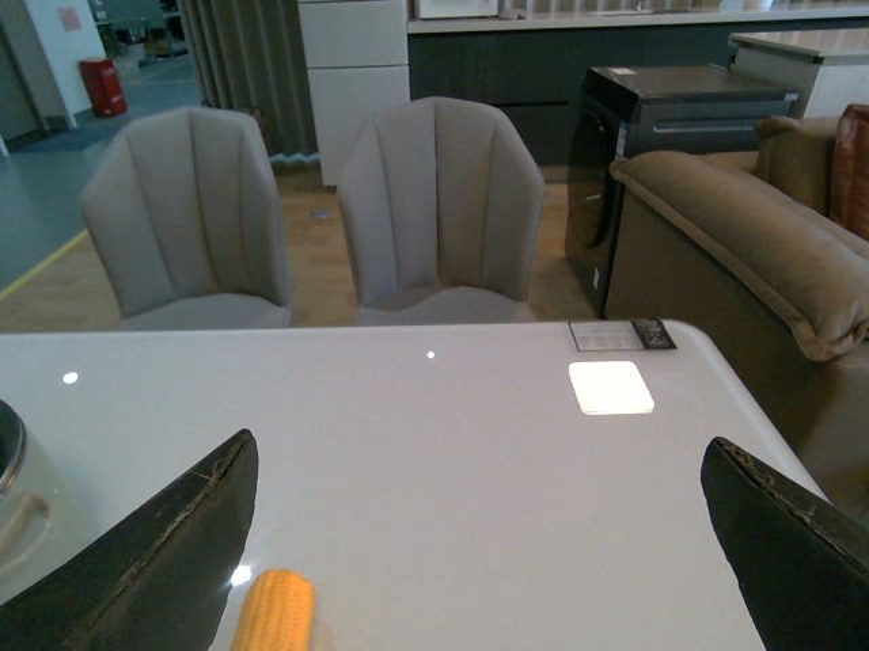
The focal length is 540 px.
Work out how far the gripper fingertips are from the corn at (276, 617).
0.345 m.
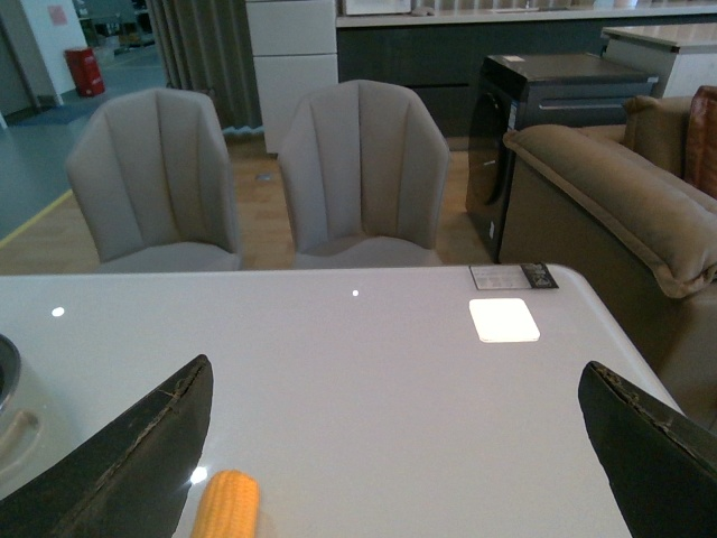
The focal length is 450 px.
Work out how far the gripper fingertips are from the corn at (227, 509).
0.345 m.
